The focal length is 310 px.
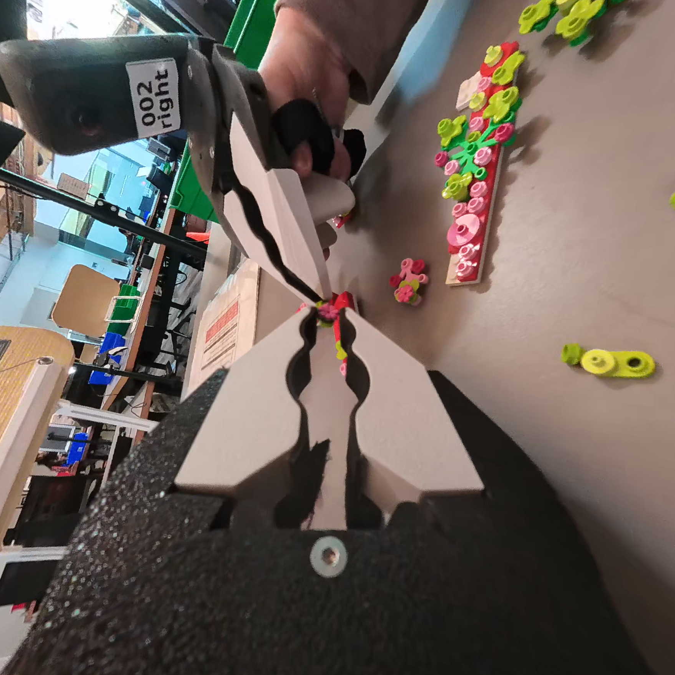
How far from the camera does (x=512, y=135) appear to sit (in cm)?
14.5

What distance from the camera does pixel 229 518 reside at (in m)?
0.060

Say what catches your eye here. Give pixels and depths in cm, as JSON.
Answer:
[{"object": "pink flower", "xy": [327, 312], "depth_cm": 15.3}, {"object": "flowered strip", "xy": [476, 196], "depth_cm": 15.1}]

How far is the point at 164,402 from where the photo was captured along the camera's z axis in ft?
7.035

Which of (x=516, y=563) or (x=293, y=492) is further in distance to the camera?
(x=293, y=492)

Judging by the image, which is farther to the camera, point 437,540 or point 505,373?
point 505,373

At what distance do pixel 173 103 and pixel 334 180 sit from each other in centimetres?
11.2

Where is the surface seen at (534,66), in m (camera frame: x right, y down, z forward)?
(0.096, -0.133, 0.158)

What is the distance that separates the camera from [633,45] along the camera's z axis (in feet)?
0.417

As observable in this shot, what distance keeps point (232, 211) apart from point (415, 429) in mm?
174

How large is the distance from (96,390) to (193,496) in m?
2.702

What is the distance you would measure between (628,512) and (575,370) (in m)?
0.043

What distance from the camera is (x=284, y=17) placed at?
7.80 inches

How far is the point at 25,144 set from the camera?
4.714m

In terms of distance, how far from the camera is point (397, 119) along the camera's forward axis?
0.238 m

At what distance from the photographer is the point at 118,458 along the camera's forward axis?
4.193 feet

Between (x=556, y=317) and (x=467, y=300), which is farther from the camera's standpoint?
(x=467, y=300)

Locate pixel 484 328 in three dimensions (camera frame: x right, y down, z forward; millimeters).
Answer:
(64, -4, 140)
